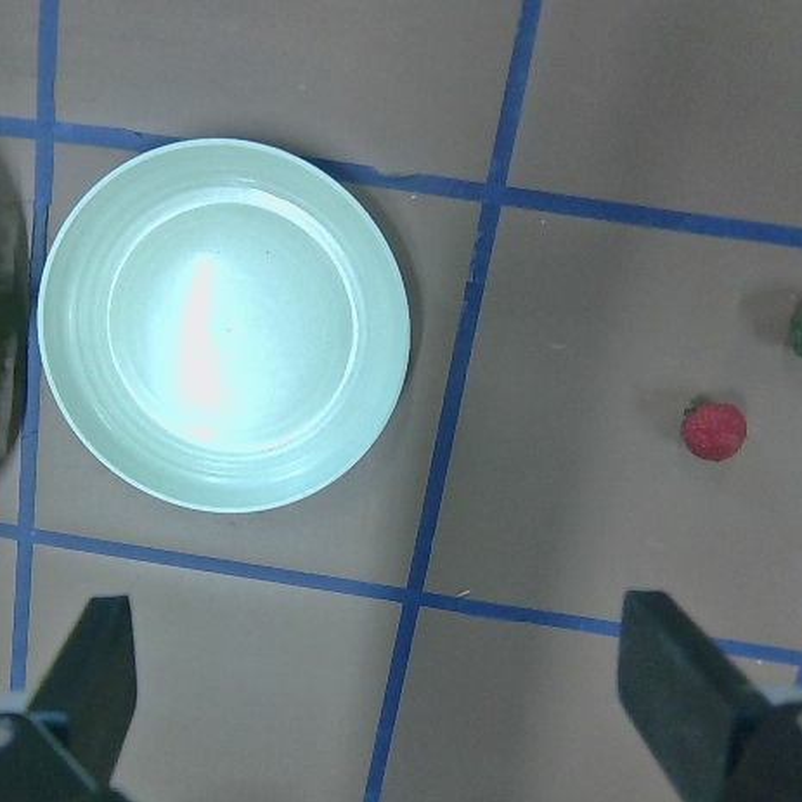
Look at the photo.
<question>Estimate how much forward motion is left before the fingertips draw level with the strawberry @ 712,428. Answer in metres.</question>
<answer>For the fingertips to be even with the strawberry @ 712,428, the arm must advance 0.267 m.</answer>
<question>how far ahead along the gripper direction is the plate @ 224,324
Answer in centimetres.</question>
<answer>Ignoring sideways offset, the plate @ 224,324 is ahead of the fingertips along the gripper's axis by 29.4 cm.</answer>
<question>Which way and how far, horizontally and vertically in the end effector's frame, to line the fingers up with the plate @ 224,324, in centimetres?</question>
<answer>The in-plane displacement from the gripper axis to the plate @ 224,324 amounts to 6.9 cm left and 2.7 cm up.</answer>
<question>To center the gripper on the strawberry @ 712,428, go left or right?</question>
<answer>Measured against the claw, the strawberry @ 712,428 lies right.</answer>
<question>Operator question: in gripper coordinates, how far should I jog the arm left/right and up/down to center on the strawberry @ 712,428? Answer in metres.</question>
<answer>To line the gripper up with the strawberry @ 712,428 in its own frame, it should move 0.189 m right and 0.024 m down.</answer>
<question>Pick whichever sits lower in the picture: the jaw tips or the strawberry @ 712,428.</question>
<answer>In the picture, the jaw tips appear lower than the strawberry @ 712,428.</answer>
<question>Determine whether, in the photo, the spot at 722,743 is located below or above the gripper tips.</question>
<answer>The spot at 722,743 appears below the gripper tips in the photo.</answer>
